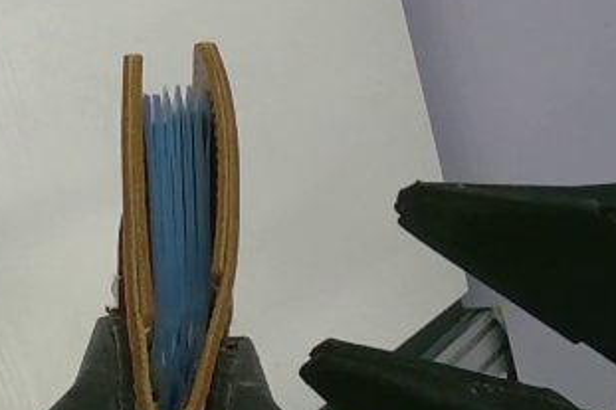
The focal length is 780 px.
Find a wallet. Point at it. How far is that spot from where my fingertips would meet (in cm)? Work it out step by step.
Where the fingertips would meet: pixel (195, 349), depth ~ 14.9 cm
Wallet: pixel (177, 240), depth ~ 12.0 cm
Ahead = object depth - fingertip depth = 12.0 - 14.9 = -2.9 cm
Right of the fingertips ~ -0.2 cm
Down from the fingertips ~ -2.0 cm
Total distance = sqrt(ahead**2 + right**2 + down**2) = sqrt((-2.9)**2 + (-0.2)**2 + (-2.0)**2) = 3.5 cm
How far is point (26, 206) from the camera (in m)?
0.395
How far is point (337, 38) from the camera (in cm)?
61.0
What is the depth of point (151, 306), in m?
0.114
